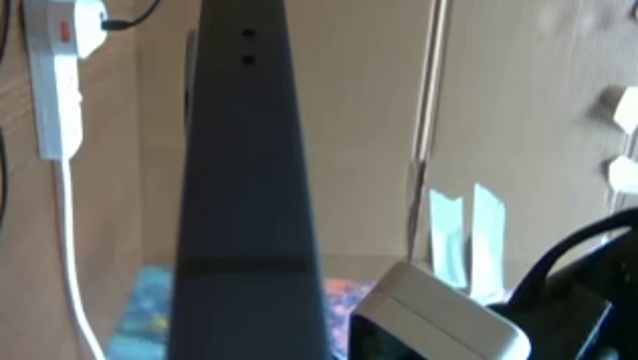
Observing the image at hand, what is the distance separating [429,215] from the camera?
1.09 m

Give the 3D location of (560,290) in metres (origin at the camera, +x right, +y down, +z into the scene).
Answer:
(0.085, 0.039, 0.245)

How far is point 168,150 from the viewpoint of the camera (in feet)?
3.39

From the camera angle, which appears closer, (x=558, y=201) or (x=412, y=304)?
(x=412, y=304)

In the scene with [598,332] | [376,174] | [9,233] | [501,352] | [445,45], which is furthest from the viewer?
[376,174]

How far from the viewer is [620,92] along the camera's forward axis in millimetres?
1007

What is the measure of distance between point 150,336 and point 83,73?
0.61 m

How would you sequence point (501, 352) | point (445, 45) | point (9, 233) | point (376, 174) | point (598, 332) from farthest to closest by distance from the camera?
point (376, 174) → point (445, 45) → point (9, 233) → point (598, 332) → point (501, 352)

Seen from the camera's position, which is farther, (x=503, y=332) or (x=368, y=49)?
(x=368, y=49)

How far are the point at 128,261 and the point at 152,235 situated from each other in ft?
0.39

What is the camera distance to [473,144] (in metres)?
1.04

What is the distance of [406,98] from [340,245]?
27.1 cm

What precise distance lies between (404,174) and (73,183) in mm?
547

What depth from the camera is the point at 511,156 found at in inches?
41.26

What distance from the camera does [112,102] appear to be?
828mm

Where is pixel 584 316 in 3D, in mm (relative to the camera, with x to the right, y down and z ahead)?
(88, 46, 232)

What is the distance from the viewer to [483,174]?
1.06 meters

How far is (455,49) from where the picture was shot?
98.2 cm

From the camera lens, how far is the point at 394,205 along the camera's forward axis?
108.1 cm

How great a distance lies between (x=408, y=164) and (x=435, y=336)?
88.6 cm

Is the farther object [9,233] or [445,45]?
[445,45]

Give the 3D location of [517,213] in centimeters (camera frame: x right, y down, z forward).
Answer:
(31.3, 5.2, 108.7)

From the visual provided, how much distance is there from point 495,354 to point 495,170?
3.000 ft
